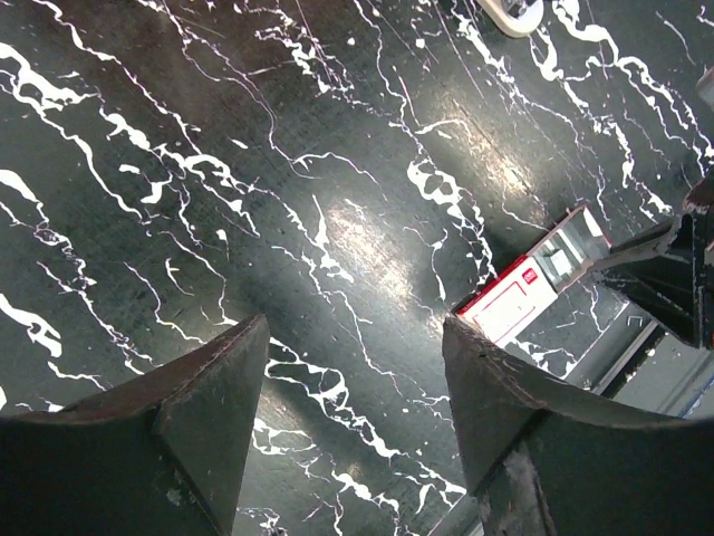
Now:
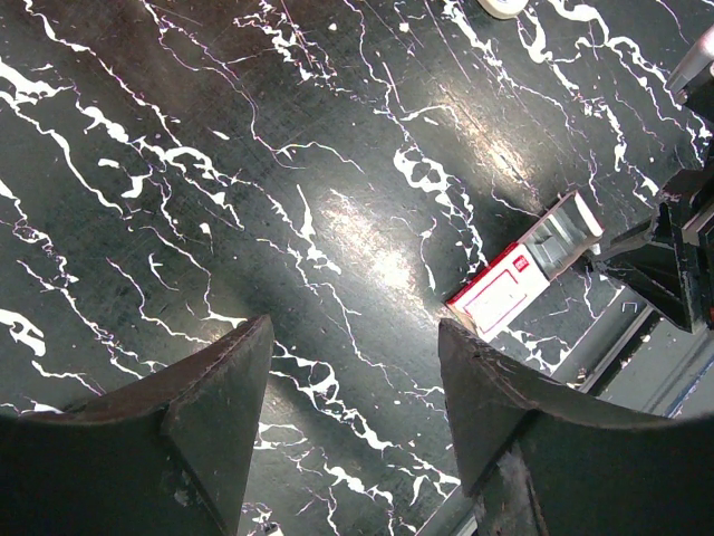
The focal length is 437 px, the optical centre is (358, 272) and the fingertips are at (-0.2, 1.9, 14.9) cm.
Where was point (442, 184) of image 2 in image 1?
[454, 196]
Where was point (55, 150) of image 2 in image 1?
[78, 155]
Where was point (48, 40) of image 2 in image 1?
[75, 49]
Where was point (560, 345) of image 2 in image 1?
[566, 357]
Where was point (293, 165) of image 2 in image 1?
[310, 175]
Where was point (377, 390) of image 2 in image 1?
[386, 398]
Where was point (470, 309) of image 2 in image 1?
[479, 320]
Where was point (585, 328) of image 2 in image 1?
[591, 341]
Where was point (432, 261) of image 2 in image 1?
[443, 272]
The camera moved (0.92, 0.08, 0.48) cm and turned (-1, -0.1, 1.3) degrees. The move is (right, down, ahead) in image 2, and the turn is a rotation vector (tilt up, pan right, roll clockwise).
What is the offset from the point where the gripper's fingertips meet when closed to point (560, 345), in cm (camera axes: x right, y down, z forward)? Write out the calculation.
Same point in image 1: (566, 357)
Lens distortion: small
With the camera's turn undone = (566, 357) rotated by (1, 0.1, -1.3) degrees = (568, 344)
Shift in x = 568 - 560 = 8 px, too small to triangulate
Depth ≈ 33.3 cm
Right of the camera ≈ 15.5 cm
Down from the camera ≈ 5.7 cm
Offset = (right, down, depth) - fingertips = (15.5, 5.7, 33.3) - (-0.2, 1.9, 14.9) = (15.7, 3.8, 18.4) cm
Is that point where the fingertips would close? no
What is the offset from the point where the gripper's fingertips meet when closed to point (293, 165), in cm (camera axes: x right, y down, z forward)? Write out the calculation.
Same point in image 1: (310, 175)
Lens distortion: small
With the camera's turn undone = (310, 175) rotated by (1, 0.1, -1.3) degrees = (308, 168)
Shift in x = 308 - 293 = 15 px
Pixels from centre = 308 - 358 = -50 px
Depth = (focal length * move right - pixels from centre * move ahead) / shift = (437 * 0.92 - (-50) * 0.48) / 15 = (402.04 - (-24)) / 15 = 426.04 / 15 = 28.4 cm
Right of the camera = (x - centre x) * depth / focal length = (293 - 358) * 28.4 / 437 = -4.2 cm
Down from the camera = (y - centre y) * depth / focal length = (165 - 272) * 28.4 / 437 = -7.0 cm
Offset = (right, down, depth) - fingertips = (-4.2, -7.0, 28.4) - (-0.2, 1.9, 14.9) = (-4.0, -8.9, 13.5) cm
Is that point where the fingertips would close? no
